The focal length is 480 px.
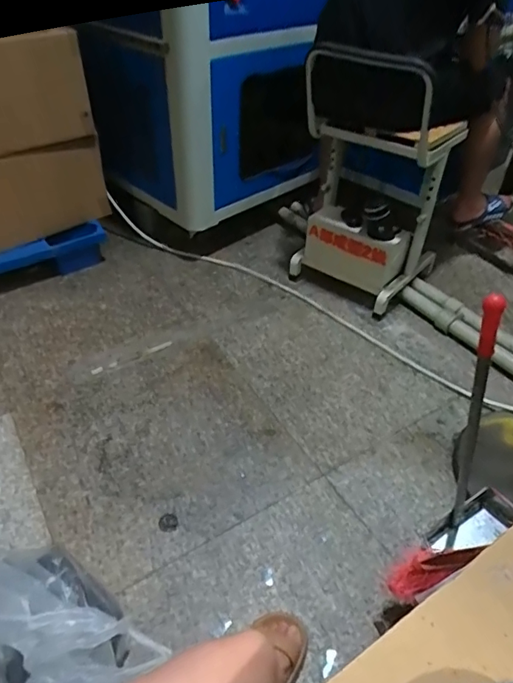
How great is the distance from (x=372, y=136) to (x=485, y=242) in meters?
0.91

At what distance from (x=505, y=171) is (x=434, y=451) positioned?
1381 millimetres

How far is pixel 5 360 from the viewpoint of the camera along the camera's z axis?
1436 mm

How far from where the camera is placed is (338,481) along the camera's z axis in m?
1.17

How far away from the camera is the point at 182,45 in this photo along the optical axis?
123.2cm

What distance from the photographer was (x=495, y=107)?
1.51m

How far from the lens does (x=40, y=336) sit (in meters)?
1.53

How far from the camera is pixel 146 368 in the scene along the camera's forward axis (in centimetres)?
145.7

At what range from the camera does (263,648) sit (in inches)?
20.17

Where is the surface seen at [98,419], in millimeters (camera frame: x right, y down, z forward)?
(-431, 214, 1315)

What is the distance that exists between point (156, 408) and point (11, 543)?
1.500 ft

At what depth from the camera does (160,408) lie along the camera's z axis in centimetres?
133.2

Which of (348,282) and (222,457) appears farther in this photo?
(348,282)

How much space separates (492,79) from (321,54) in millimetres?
636

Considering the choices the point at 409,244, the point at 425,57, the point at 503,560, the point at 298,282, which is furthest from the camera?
the point at 298,282

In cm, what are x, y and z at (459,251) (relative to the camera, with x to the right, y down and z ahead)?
(83.4, -36.9, 197.9)

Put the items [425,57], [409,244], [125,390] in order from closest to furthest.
[425,57] → [125,390] → [409,244]

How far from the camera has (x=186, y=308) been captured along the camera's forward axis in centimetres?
164.9

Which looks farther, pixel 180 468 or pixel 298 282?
pixel 298 282

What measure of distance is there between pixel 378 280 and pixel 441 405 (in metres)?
0.44

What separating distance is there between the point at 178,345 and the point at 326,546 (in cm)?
75.2

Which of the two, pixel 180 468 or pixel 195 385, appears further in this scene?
pixel 195 385

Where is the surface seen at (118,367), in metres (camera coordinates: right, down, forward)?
(-0.416, 0.079, 1.456)
